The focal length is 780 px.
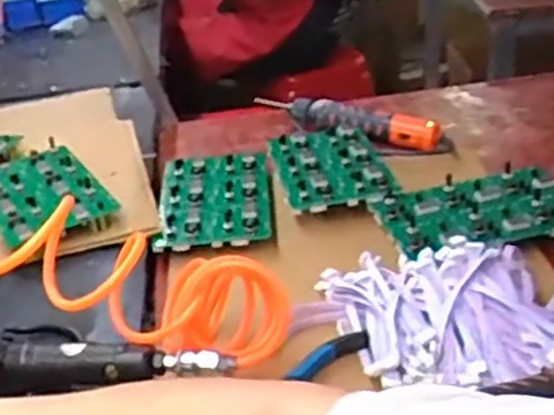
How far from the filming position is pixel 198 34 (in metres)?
2.36

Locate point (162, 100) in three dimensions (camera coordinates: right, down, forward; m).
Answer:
(-0.184, -0.172, 1.239)

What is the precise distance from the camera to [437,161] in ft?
3.46

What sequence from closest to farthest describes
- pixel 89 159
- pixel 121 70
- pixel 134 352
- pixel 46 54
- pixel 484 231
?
pixel 134 352 < pixel 484 231 < pixel 89 159 < pixel 121 70 < pixel 46 54

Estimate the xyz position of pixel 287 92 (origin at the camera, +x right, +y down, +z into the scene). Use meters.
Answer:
(0.035, -0.377, 2.550)

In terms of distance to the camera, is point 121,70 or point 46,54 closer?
point 121,70

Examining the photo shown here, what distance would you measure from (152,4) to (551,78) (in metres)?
0.91

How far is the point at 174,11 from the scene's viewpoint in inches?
97.03

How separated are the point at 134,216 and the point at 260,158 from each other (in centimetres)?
22.0

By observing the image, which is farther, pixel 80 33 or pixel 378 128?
pixel 80 33

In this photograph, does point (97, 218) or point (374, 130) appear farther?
point (374, 130)

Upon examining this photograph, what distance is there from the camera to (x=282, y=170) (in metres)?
1.01

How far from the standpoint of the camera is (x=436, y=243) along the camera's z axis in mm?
820

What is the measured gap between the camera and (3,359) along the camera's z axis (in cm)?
63.3

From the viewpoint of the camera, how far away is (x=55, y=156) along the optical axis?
3.275 ft

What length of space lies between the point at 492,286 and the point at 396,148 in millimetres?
402

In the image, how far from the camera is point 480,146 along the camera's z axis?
3.688ft

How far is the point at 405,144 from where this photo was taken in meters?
1.12

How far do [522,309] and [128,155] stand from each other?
0.57 metres

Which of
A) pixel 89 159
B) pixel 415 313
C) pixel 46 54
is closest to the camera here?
pixel 415 313

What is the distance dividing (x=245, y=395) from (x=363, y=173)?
624 mm

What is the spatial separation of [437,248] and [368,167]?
221mm

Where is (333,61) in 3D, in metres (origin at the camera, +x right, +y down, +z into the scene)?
(0.184, -0.478, 2.551)
